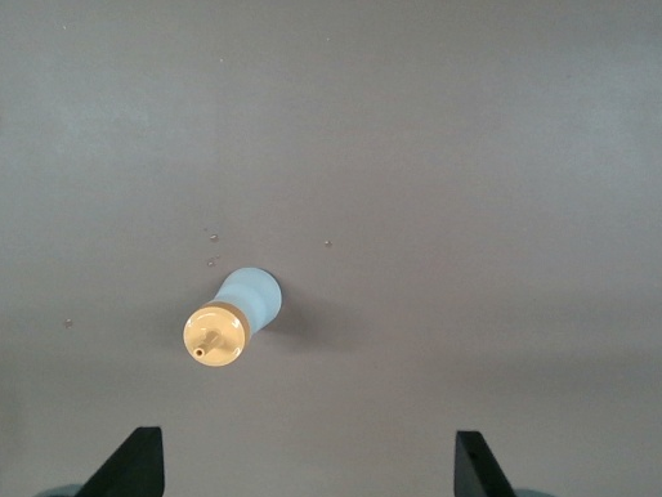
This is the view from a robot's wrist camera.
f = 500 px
- Let me know the depth of the spot at (332,383).
- 59.1 centimeters
- How long would a straight line from the spot at (332,383) to the spot at (229,30) be?
- 41.6 centimeters
- is the camera less than 30 centimeters away from the spot at (229,30)
- no
- How far would I have to move to get from the spot at (13,207) to the spot at (267,271) in a straight line?
- 30.5 centimeters
